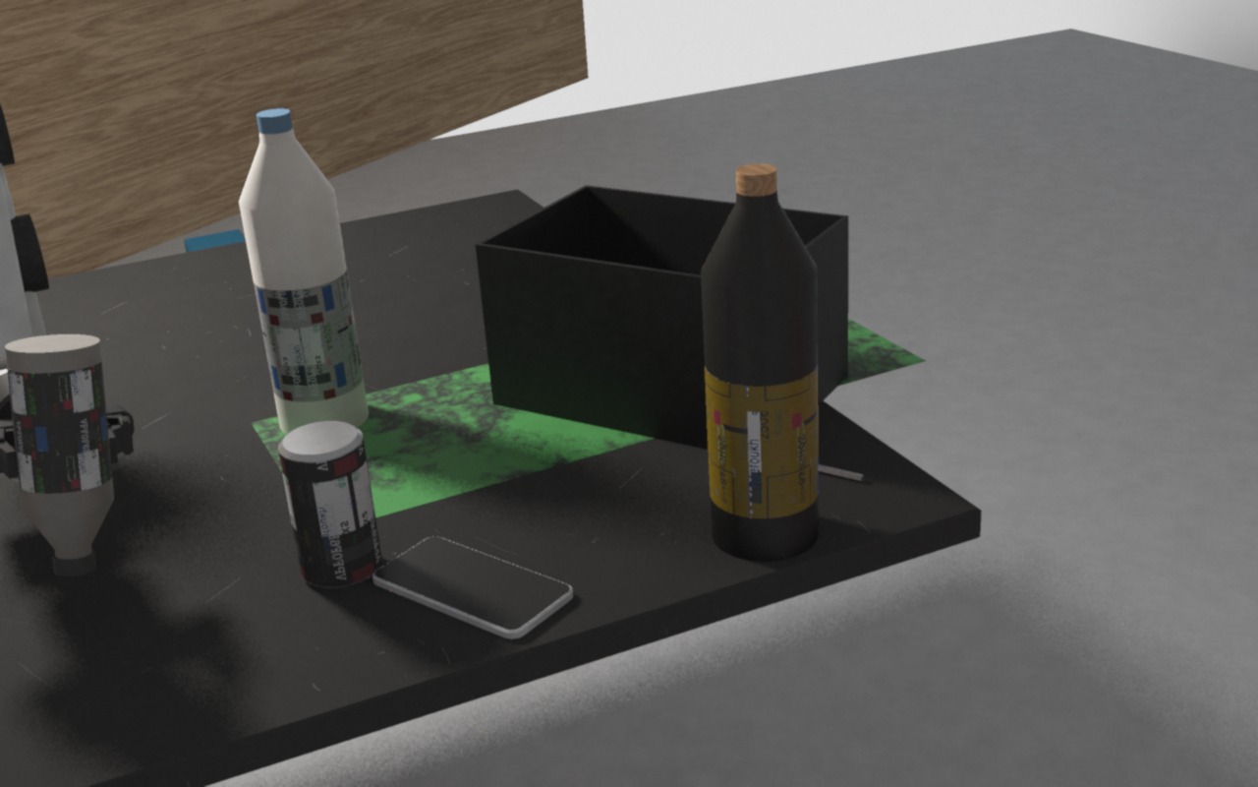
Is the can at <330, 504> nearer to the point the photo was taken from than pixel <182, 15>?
Yes
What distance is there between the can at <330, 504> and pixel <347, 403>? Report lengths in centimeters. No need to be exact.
Roughly 30 cm
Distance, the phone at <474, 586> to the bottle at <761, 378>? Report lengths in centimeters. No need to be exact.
Roughly 28 cm
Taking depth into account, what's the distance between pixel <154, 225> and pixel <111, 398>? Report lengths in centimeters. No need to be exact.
Roughly 355 cm
